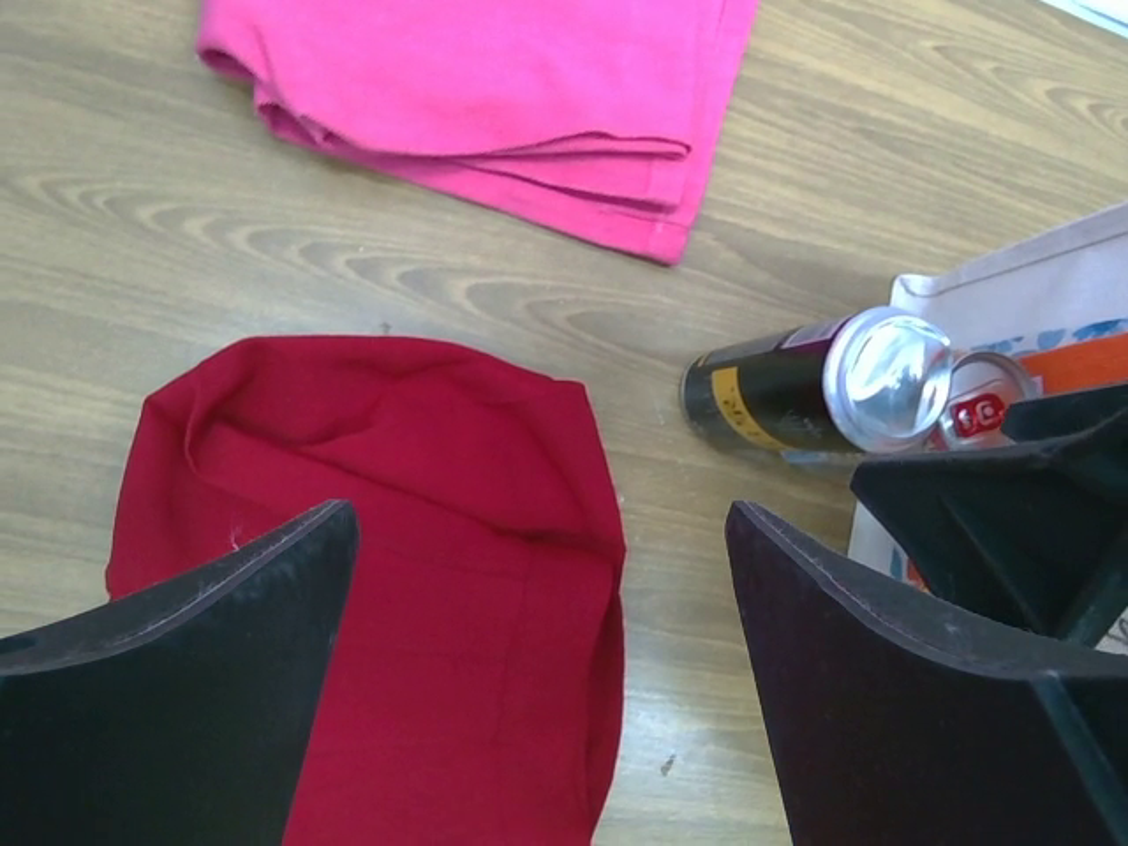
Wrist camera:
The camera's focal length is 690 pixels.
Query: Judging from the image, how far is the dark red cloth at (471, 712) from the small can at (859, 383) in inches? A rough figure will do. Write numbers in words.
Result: nine inches
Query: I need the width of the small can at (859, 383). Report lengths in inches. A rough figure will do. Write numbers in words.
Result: two inches
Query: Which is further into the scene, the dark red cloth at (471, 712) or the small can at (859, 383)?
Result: the dark red cloth
